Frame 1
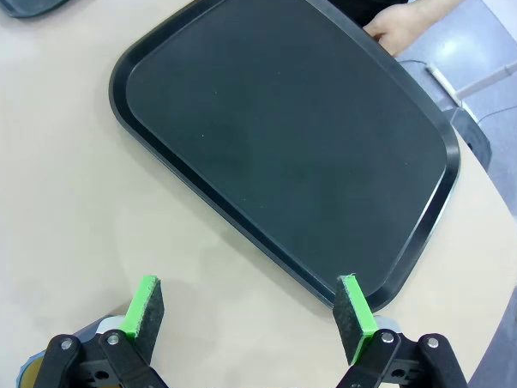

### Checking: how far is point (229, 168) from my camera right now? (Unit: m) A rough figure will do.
0.27m

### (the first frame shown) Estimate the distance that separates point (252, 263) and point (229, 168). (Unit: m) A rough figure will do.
0.08m

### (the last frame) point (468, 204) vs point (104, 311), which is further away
point (468, 204)

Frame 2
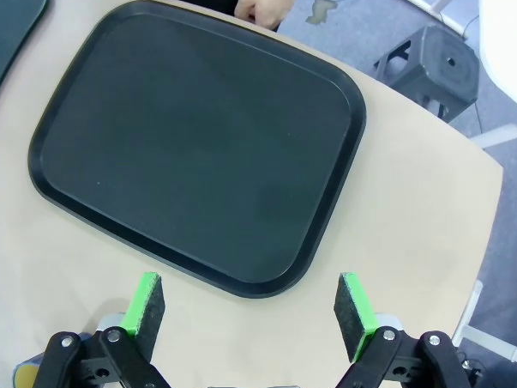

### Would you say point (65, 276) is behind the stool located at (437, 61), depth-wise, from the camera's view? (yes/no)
no

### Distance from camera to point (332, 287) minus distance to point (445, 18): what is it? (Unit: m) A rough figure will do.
-1.05m

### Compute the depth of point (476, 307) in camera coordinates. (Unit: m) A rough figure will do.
1.24m

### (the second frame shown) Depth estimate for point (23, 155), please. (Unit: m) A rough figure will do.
0.30m

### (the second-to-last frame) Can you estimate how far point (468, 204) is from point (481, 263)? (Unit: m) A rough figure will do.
0.08m

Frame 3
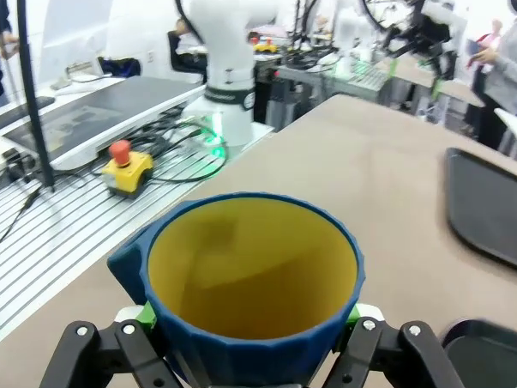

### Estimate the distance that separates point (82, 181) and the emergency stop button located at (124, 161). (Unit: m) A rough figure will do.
0.15m

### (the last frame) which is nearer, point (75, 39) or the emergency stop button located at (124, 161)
the emergency stop button located at (124, 161)

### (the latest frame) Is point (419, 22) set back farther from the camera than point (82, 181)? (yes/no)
no

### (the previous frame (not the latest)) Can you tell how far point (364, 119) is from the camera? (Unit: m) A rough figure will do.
0.32m

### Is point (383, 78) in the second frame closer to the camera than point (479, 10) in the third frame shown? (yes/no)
yes

